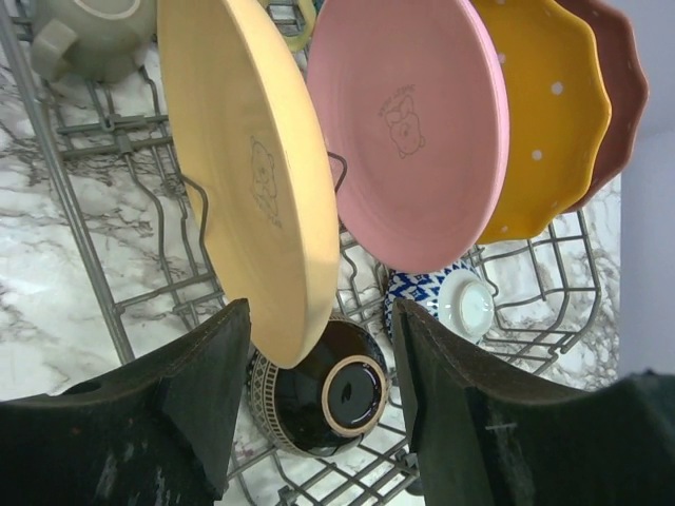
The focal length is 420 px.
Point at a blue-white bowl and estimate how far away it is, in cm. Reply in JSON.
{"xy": [454, 294], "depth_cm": 35.6}
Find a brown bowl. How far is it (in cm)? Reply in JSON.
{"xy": [624, 78], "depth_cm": 29.3}
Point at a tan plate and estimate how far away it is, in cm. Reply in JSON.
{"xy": [251, 192], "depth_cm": 24.7}
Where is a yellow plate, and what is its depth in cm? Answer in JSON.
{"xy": [559, 100], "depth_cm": 28.4}
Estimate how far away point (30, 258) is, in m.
0.248
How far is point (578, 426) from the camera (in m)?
0.041
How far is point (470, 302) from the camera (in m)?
0.361
